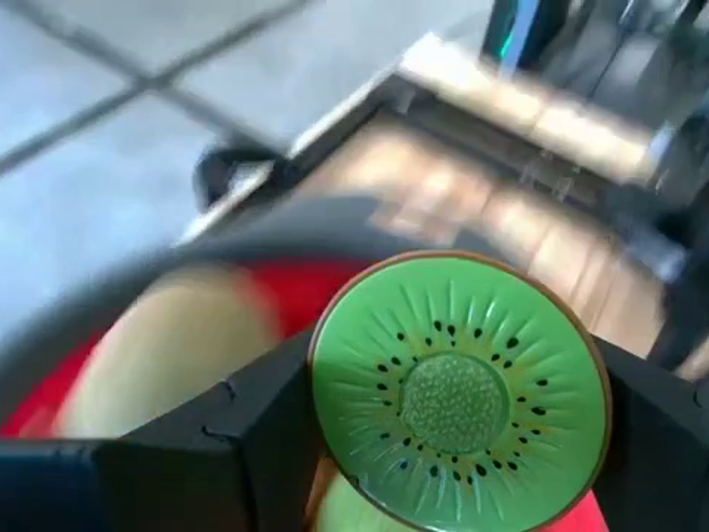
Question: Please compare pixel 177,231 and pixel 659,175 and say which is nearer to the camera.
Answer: pixel 659,175

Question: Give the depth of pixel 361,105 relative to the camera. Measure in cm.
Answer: 53.7 centimetres

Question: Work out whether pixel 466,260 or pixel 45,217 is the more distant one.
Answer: pixel 45,217

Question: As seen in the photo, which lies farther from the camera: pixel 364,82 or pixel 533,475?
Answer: pixel 364,82

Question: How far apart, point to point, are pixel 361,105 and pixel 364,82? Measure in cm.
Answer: 157.8 centimetres

